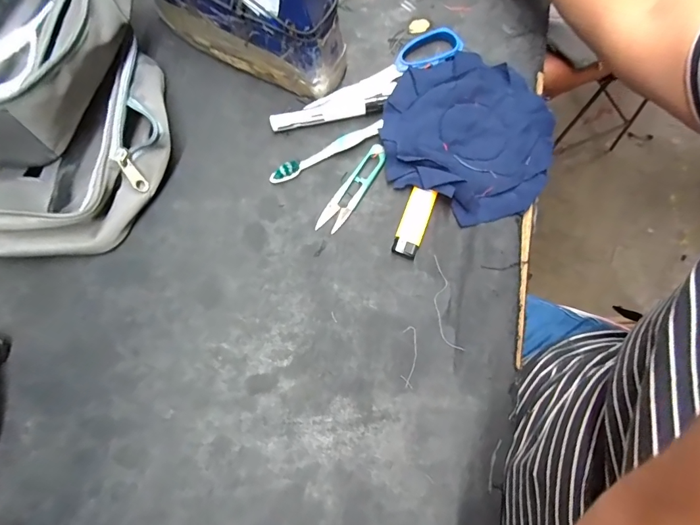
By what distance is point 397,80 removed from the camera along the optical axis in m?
0.393

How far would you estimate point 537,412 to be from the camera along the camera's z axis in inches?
12.83

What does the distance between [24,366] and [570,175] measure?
1.483 meters

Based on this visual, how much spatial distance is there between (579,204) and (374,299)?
121.0 cm

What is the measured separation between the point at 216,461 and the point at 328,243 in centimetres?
21.4

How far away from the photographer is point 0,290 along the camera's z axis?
0.352 meters

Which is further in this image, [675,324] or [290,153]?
[290,153]

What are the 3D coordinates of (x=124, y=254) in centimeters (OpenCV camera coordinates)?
(-21.6, -0.7, 36.0)

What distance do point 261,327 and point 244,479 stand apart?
0.127 metres

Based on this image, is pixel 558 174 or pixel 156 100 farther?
pixel 558 174

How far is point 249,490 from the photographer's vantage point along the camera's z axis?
1.036 feet

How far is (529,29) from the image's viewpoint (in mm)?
418

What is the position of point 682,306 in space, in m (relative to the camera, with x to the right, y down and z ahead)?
(0.179, 0.024, 0.203)

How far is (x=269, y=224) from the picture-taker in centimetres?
36.7

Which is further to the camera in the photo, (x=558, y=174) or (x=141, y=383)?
(x=558, y=174)

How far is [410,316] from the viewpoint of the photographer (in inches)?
13.71

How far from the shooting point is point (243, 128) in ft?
1.275

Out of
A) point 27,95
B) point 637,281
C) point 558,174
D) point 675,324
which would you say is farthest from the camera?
point 558,174

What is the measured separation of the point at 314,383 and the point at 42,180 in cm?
29.7

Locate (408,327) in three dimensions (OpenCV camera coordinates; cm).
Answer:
(5.4, 5.9, 34.5)

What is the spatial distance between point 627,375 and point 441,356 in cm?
14.0

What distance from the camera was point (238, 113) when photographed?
1.286 feet

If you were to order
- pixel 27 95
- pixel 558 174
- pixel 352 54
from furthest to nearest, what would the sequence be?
pixel 558 174 > pixel 352 54 > pixel 27 95
